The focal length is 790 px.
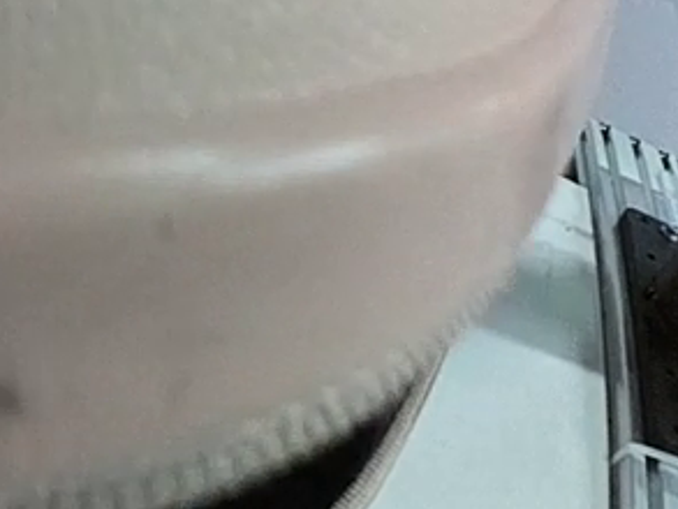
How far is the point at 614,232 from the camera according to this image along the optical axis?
20.01 inches

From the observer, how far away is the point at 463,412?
1.195 feet

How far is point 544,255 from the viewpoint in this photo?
483 mm

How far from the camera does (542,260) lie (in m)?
0.477

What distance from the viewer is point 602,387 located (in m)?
0.410

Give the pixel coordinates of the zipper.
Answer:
(158,493)

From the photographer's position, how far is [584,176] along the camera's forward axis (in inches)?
22.33

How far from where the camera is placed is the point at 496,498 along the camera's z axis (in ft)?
1.095

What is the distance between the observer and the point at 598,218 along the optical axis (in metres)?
0.524
